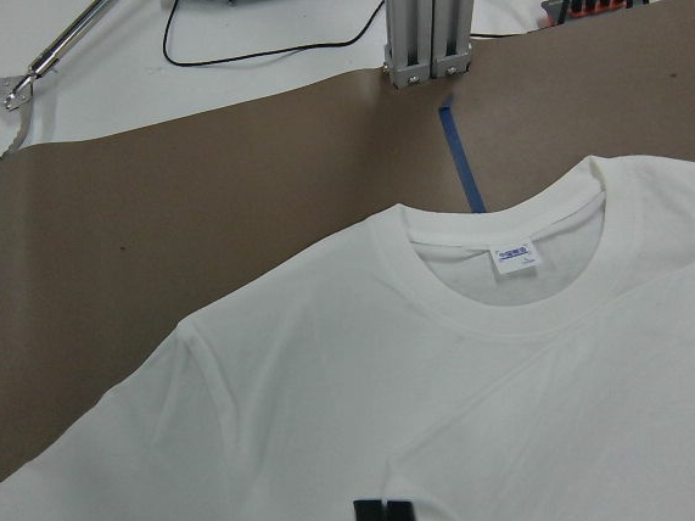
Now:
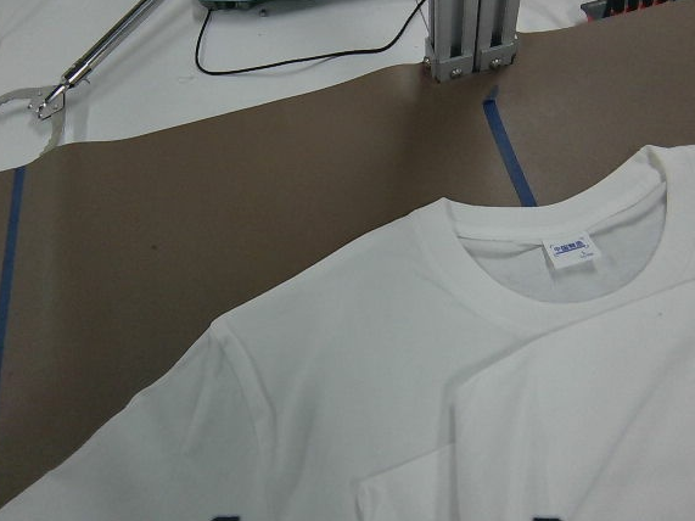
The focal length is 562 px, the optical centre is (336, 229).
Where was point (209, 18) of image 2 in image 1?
[177, 7]
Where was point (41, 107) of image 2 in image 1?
[9, 98]
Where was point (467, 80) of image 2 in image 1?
[424, 87]
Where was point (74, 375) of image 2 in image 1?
[48, 373]
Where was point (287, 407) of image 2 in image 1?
[250, 403]
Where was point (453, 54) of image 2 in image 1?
[410, 62]
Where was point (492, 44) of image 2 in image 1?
[447, 53]
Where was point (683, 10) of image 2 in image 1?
[632, 20]
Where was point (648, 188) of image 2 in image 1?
[588, 197]
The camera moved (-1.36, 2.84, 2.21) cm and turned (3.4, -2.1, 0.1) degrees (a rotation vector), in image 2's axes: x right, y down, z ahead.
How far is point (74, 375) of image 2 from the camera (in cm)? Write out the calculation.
Match in image 1: (48, 373)
Lens distortion: small
Without the rotation = (48, 373) rotated by (-3.4, 2.1, -0.1) degrees = (69, 407)
Parallax in y = 407 - 375 = 32 px
Pixels from centre = 407 - 229 = 178 px
Depth = (focal length * move down - pixels from centre * move ahead) / parallax = (562 * 2.84 - 178 * 2.21) / 32 = (1596.08 - 393.38) / 32 = 1202.7 / 32 = 37.6 cm
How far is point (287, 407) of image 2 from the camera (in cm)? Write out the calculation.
Match in image 1: (250, 403)
Lens distortion: small
Without the rotation = (250, 403) rotated by (-3.4, 2.1, -0.1) degrees = (270, 439)
Parallax in y = 439 - 407 = 32 px
Pixels from centre = 439 - 229 = 210 px
Depth = (focal length * move down - pixels from centre * move ahead) / parallax = (562 * 2.84 - 210 * 2.21) / 32 = (1596.08 - 464.1) / 32 = 1131.98 / 32 = 35.4 cm
